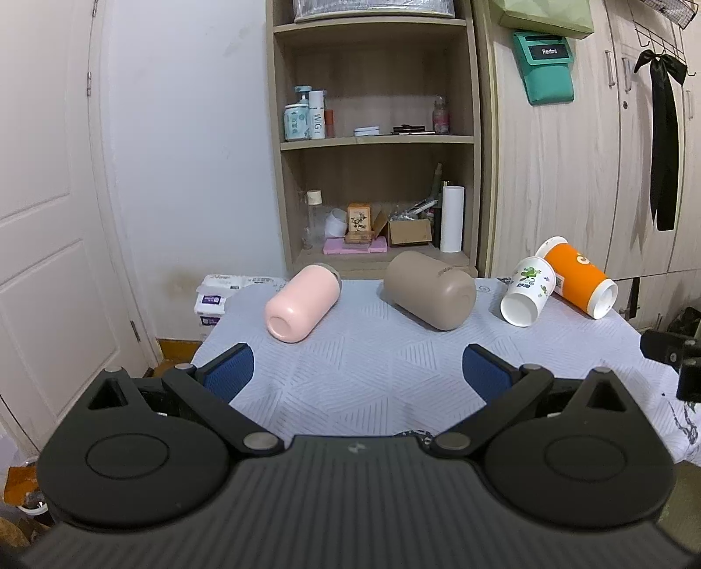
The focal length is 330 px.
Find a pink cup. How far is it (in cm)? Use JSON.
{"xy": [302, 303], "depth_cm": 37.3}
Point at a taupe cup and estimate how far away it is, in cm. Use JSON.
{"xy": [430, 289], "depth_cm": 36.9}
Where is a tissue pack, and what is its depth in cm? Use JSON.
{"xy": [214, 298], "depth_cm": 95.1}
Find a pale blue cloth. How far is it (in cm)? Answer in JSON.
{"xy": [373, 371], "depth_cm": 32.5}
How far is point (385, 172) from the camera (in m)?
1.001
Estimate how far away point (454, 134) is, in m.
0.875
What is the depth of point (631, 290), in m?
0.762
